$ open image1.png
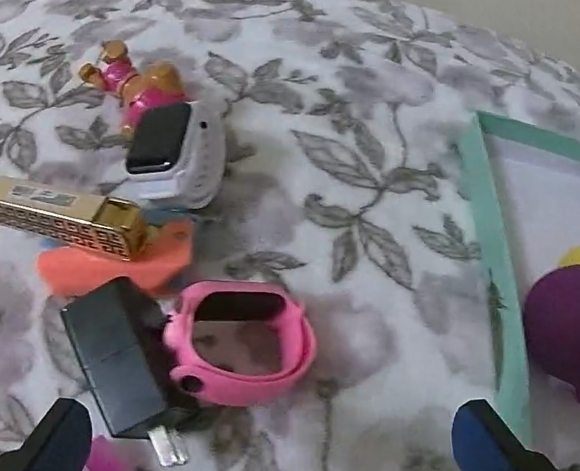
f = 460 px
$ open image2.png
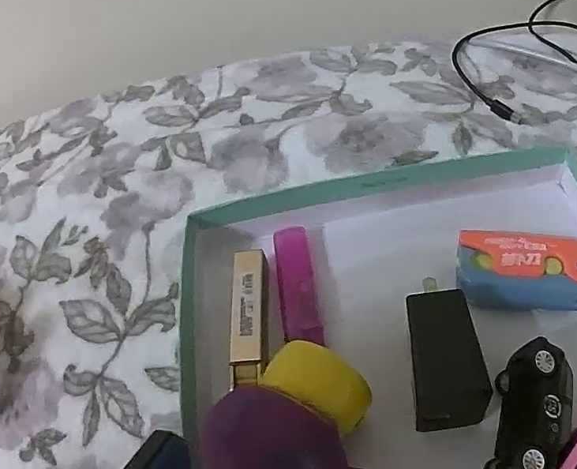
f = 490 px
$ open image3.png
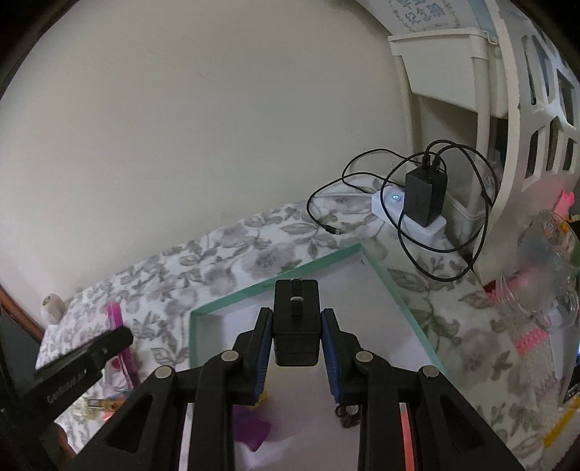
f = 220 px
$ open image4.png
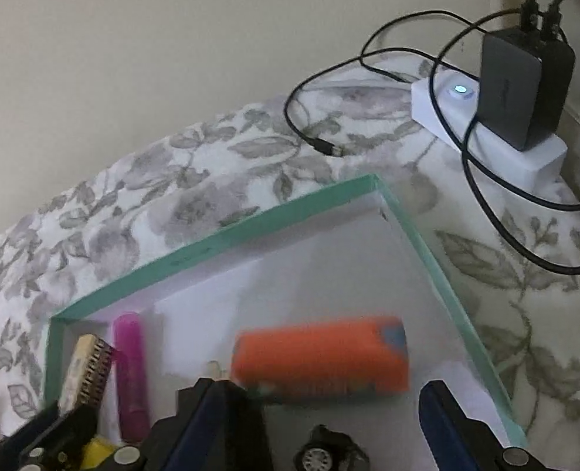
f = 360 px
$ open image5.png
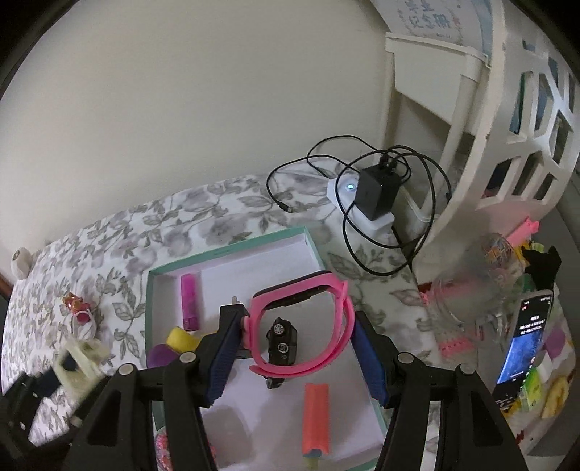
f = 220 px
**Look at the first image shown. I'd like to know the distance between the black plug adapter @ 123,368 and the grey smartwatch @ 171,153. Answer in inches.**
3.7 in.

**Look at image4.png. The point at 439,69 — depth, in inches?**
11.5 in.

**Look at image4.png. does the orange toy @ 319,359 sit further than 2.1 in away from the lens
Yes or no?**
Yes.

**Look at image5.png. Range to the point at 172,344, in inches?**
7.5 in.

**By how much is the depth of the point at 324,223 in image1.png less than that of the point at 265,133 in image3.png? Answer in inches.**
5.0 in.

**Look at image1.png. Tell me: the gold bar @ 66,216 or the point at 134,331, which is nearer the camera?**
The point at 134,331.

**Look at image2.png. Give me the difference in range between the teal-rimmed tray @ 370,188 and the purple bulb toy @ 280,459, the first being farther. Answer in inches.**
4.3 in.

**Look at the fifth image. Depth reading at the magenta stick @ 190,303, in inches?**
10.0 in.

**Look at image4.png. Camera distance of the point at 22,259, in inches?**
12.5 in.

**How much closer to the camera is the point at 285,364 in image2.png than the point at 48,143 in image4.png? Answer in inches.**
6.6 in.

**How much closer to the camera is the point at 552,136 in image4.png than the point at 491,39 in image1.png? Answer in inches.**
8.2 in.

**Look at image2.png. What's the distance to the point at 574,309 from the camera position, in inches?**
8.3 in.

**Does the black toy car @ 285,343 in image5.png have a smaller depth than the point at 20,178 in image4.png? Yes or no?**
Yes.

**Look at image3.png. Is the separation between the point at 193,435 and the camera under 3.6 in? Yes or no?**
Yes.

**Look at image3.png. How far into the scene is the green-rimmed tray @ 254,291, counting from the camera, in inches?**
10.2 in.

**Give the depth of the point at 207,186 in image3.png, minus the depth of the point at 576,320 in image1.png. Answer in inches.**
9.3 in.

